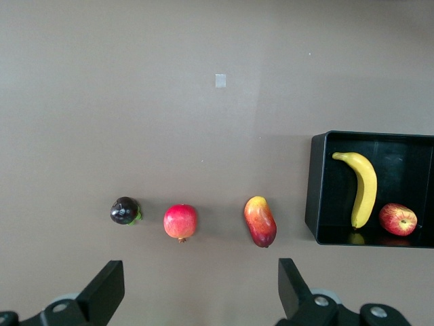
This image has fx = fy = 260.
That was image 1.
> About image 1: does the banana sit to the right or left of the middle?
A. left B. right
B
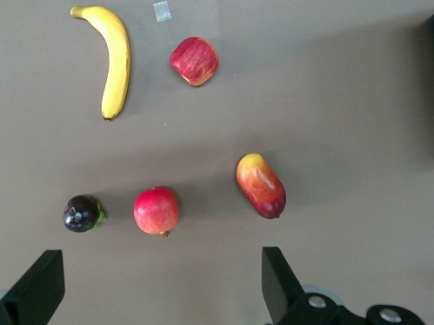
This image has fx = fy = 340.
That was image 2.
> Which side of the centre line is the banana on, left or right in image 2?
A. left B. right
A
